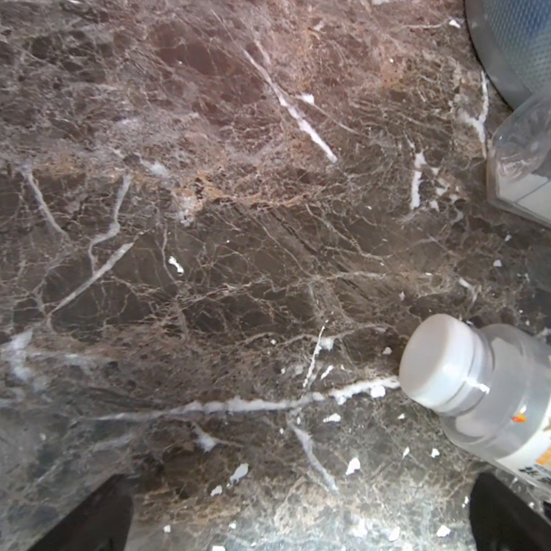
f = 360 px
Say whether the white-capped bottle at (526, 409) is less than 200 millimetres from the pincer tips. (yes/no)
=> yes
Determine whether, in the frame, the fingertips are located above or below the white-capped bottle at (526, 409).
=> below
